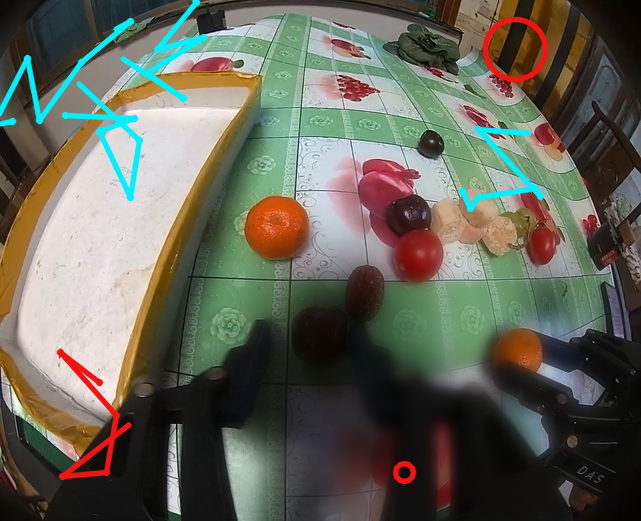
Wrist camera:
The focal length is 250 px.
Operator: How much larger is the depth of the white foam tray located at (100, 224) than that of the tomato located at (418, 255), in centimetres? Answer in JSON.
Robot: {"result_cm": 2.1}
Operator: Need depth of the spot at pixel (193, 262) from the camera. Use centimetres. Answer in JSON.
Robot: {"result_cm": 14.2}
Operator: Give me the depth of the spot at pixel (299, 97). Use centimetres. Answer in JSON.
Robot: {"result_cm": 23.7}
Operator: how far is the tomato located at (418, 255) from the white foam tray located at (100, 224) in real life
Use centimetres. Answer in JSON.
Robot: {"result_cm": 23.0}
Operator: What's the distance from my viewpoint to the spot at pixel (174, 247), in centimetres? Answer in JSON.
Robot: {"result_cm": 9.8}
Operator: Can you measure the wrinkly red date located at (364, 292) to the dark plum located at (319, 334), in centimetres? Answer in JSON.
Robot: {"result_cm": 3.2}
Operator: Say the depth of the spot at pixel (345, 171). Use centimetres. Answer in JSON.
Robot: {"result_cm": 18.2}
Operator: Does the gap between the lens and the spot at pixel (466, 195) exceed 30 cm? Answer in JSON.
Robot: {"result": false}
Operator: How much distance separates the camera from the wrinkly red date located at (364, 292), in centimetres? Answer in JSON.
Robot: {"result_cm": 12.1}
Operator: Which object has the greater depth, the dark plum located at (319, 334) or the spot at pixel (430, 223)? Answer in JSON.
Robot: {"result": "spot at pixel (430, 223)"}
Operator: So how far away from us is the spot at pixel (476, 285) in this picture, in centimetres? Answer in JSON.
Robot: {"result_cm": 14.5}
